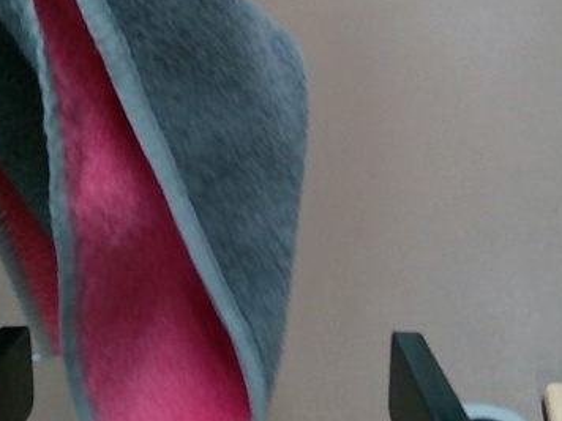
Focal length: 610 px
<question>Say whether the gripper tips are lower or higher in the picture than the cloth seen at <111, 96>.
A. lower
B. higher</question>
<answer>A.</answer>
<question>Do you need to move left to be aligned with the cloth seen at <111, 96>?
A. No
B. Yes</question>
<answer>B.</answer>
